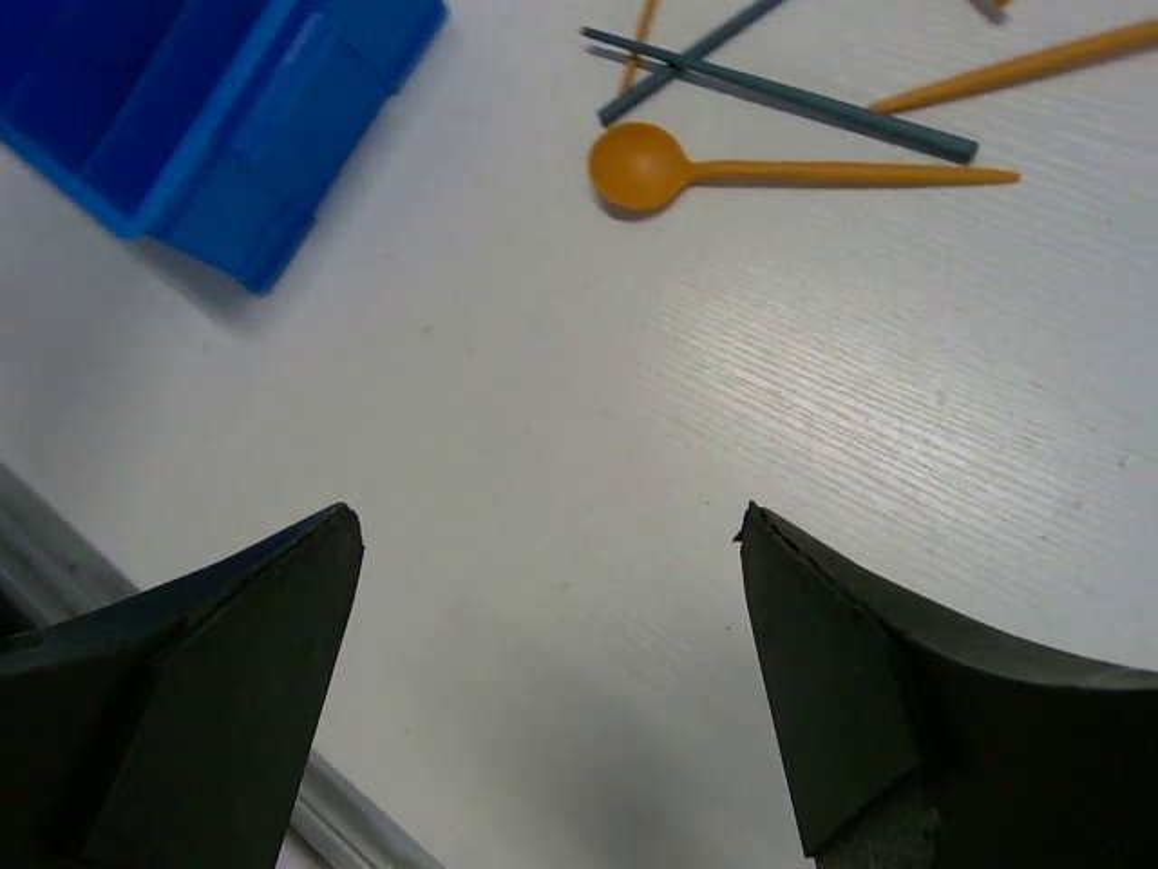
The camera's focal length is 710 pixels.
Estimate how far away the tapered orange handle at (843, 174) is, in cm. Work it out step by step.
True span ≈ 13.1 cm
Endpoints: (693, 171), (1019, 178)
Span in the image = √((1019 - 693)² + (178 - 171)²) = 326 px
Distance from the camera = focal length · true span / span in the image = 710 · 13.1 / 326 = 28.5 cm
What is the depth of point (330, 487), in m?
0.359
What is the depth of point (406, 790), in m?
0.321
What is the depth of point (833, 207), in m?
0.301
